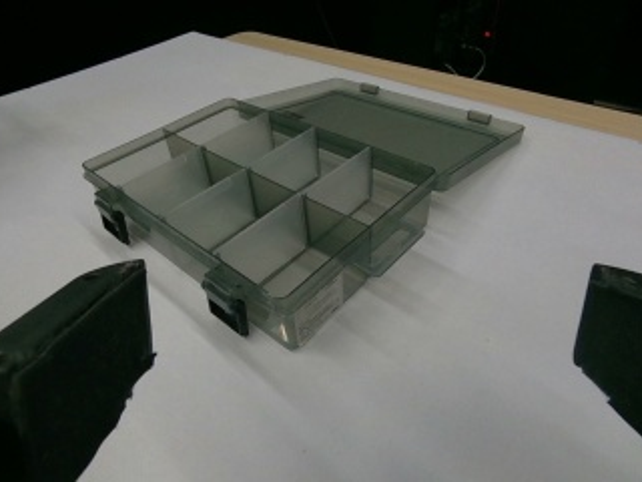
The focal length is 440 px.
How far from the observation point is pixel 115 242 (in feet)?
0.966

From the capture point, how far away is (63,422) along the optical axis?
61 millimetres

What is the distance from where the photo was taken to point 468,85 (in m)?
0.479

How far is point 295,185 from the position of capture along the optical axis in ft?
1.035

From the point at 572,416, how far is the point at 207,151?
0.828 feet

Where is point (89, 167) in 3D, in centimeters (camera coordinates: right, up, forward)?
(-15.5, 4.9, 29.0)

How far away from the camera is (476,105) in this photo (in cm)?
41.3

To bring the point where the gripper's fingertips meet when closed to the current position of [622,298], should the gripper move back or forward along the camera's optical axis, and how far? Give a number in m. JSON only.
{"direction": "back", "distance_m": 0.039}

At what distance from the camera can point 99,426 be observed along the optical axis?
7.0 centimetres

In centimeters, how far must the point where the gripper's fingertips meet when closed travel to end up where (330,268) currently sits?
9.1

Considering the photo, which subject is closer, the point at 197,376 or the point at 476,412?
the point at 476,412

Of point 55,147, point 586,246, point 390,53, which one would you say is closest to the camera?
point 586,246

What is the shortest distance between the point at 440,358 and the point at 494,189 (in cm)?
14.8

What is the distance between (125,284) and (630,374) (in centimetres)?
8.9

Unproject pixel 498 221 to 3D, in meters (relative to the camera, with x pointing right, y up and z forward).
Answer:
(0.113, 0.012, 0.279)

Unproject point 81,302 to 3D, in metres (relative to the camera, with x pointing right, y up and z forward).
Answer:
(-0.038, -0.010, 0.069)

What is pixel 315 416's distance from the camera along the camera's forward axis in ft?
0.622

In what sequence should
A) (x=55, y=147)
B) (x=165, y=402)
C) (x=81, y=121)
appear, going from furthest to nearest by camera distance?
1. (x=81, y=121)
2. (x=55, y=147)
3. (x=165, y=402)

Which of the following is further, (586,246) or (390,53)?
(390,53)

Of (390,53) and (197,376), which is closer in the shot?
(197,376)

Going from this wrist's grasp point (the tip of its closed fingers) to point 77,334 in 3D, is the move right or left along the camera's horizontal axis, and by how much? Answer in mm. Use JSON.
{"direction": "left", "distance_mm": 44}

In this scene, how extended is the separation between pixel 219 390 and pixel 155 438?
3.3cm

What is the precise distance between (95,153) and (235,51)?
269mm

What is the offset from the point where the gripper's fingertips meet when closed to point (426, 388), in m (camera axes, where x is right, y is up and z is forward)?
(0.039, -0.060, 0.083)

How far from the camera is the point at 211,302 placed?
0.227 meters

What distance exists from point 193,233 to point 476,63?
1.457m

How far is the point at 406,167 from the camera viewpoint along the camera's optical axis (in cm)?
26.9
